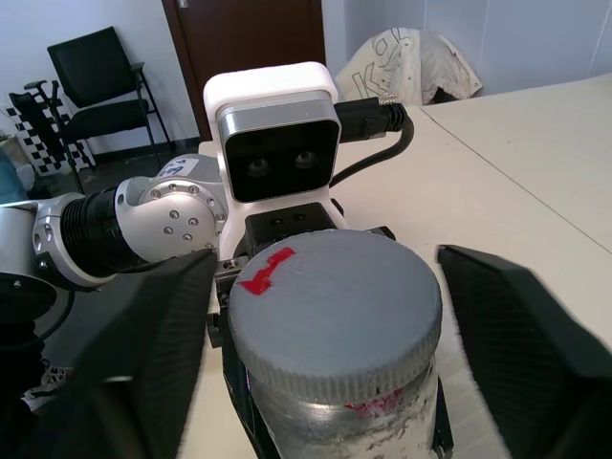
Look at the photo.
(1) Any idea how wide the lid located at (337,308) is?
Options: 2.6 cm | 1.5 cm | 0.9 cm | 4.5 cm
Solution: 4.5 cm
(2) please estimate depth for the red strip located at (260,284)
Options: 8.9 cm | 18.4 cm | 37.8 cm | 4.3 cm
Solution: 8.9 cm
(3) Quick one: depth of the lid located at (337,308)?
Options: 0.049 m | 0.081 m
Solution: 0.081 m
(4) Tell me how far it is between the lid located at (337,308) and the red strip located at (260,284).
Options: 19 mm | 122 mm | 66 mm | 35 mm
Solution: 19 mm
